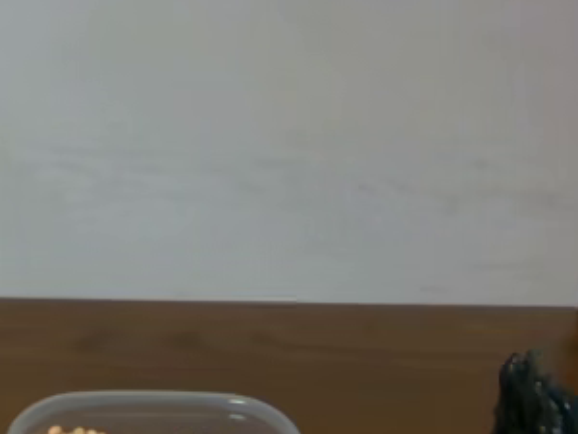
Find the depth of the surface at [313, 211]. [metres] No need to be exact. 0.67 m
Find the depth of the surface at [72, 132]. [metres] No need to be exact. 0.57 m
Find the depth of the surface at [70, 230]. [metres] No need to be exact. 0.60 m
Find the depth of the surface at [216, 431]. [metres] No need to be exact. 0.36 m
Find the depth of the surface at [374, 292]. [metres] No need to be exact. 0.73 m
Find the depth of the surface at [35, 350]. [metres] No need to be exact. 0.51 m
